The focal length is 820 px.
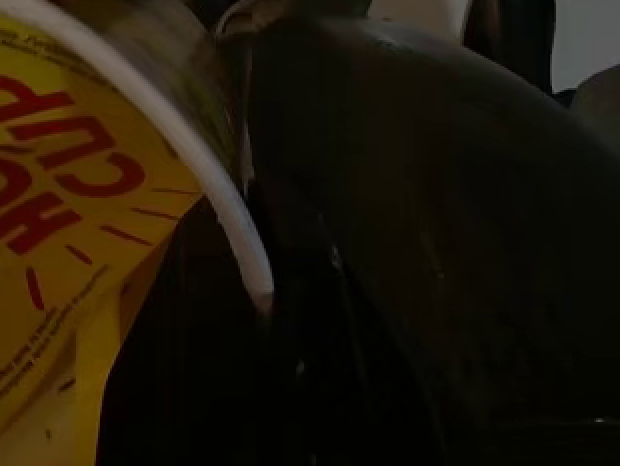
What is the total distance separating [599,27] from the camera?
2.187ft

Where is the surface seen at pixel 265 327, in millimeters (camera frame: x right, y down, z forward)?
(-4, 9, 78)

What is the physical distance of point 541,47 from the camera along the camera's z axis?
0.648m

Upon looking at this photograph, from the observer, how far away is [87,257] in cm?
13.8

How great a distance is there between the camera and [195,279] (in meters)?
0.076

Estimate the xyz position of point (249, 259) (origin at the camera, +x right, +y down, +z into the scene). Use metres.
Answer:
(-0.006, 0.002, 0.078)

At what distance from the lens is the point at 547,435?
0.255 ft

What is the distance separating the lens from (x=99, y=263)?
0.456 ft

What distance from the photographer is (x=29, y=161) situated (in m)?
0.123

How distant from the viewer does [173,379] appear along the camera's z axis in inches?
2.74

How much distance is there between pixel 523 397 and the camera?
7.9 centimetres

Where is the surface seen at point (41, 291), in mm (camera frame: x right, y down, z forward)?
(-45, 10, 134)
